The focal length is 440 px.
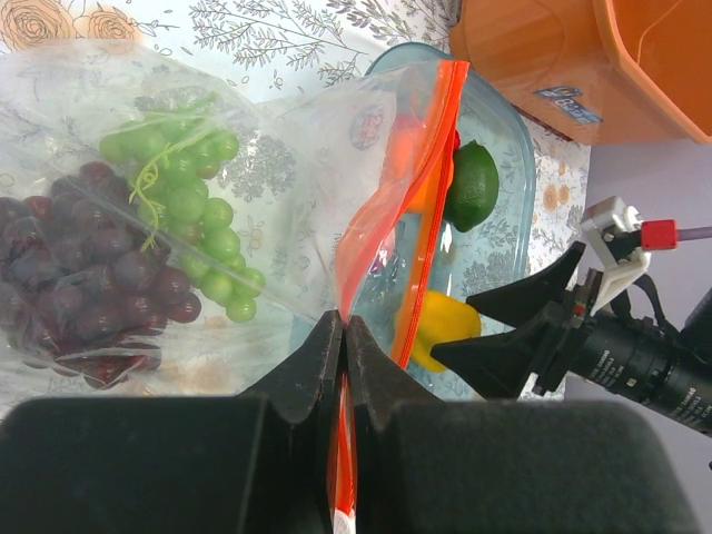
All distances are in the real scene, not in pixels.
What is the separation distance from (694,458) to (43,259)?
2.631ft

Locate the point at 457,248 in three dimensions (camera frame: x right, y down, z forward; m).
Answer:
(0.128, -0.026, 0.508)

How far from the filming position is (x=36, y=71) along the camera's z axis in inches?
10.10

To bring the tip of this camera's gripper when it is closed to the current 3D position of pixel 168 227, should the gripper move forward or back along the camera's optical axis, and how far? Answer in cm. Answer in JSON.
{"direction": "forward", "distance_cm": 9.0}

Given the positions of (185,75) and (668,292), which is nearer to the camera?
(185,75)

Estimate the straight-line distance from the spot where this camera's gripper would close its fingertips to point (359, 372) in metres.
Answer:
0.058

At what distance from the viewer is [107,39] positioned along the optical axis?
0.912 ft

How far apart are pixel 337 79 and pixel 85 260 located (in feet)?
0.881

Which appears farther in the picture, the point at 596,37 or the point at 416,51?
the point at 596,37

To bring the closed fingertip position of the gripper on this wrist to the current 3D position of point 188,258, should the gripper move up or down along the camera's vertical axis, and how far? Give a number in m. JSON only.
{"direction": "up", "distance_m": 0.025}

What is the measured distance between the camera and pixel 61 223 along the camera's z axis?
224 millimetres

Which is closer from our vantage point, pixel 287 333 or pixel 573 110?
pixel 287 333

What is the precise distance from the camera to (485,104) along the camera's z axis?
0.407 metres

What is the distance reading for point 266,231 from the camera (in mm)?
354

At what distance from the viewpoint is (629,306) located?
0.324m

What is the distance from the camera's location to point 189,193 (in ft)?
0.820

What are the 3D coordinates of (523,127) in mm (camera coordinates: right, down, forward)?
(180, -147, 442)

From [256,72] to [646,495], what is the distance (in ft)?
1.208

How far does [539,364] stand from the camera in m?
0.311

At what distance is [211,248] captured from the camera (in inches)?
9.71

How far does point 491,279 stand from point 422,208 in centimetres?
34.9

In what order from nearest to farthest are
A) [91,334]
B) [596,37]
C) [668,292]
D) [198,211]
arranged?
1. [91,334]
2. [198,211]
3. [596,37]
4. [668,292]

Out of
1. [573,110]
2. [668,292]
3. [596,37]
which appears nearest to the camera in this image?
[596,37]

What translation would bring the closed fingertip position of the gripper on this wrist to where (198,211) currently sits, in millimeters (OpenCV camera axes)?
(-83, -52, 99)

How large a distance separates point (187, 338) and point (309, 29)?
10.78 inches

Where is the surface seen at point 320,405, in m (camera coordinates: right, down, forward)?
(-0.005, 0.023, 0.075)

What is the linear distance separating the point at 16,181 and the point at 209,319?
149 mm
